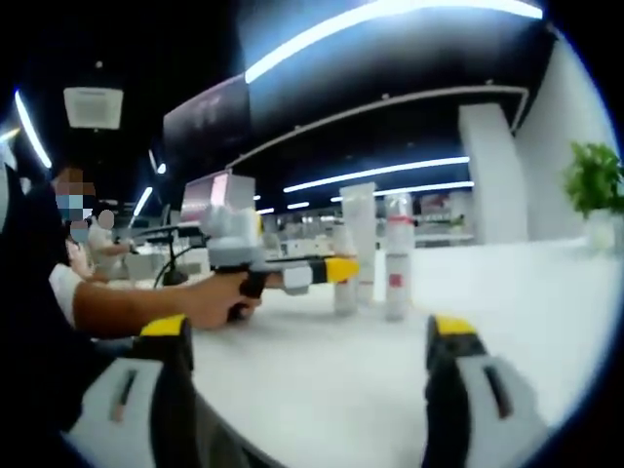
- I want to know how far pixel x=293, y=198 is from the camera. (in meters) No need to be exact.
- 5.64 meters
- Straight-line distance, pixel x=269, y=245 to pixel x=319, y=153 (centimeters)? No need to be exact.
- 232 centimeters
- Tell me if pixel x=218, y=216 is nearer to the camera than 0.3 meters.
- yes
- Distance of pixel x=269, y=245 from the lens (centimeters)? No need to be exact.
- 372 centimeters
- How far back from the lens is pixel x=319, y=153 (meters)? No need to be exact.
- 4.39 meters
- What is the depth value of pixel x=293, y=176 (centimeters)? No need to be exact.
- 550 centimeters
